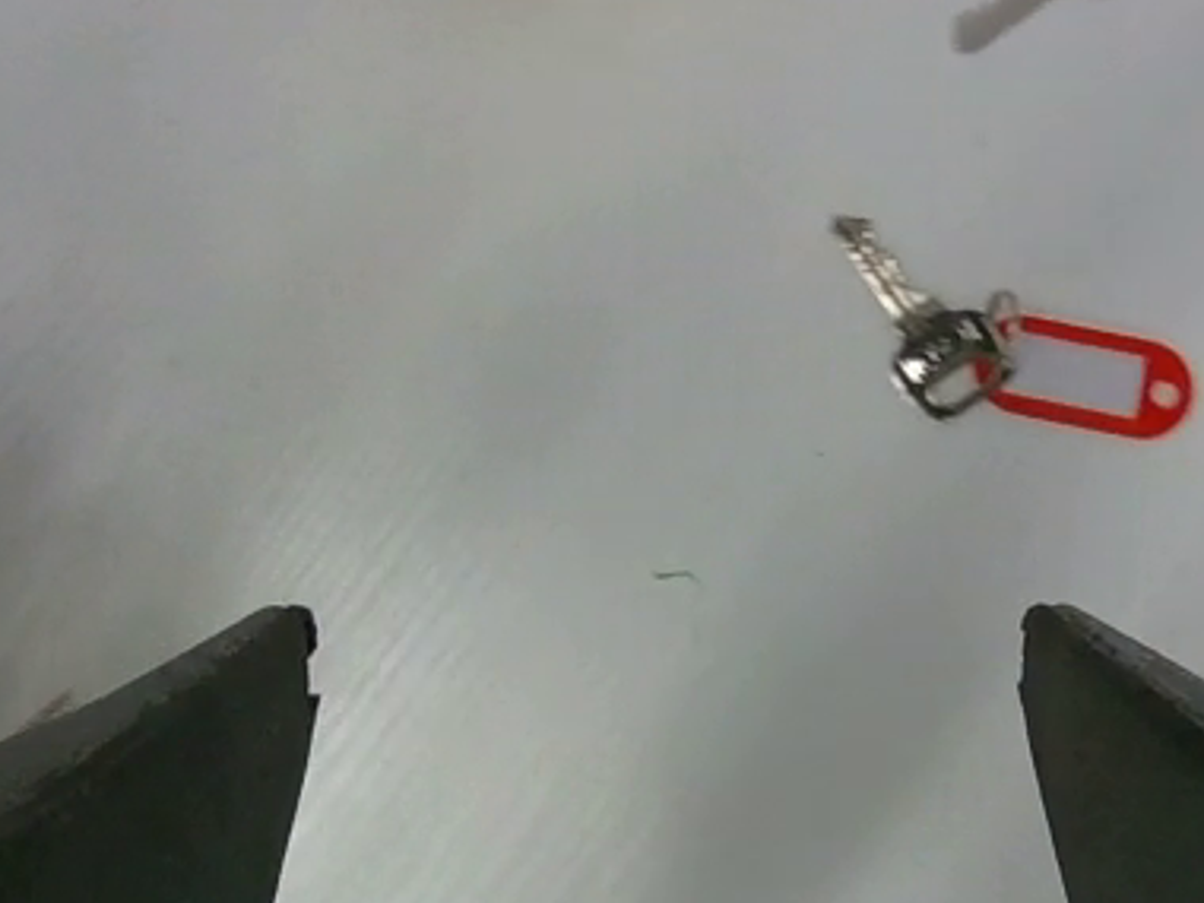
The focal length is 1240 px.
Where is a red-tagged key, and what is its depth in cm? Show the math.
Position in the image: (1082, 375)
Opposite edges: (1011, 355), (1189, 410)
Apparent size = √((1189 − 1011)² + (410 − 355)²) = 186 px
True size ≈ 4.2 cm
Distance = focal length × true size ÷ apparent size = 1240 × 4.2 ÷ 186 = 28.0 cm
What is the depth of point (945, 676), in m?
0.266
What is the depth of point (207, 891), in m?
0.114
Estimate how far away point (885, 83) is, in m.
0.288
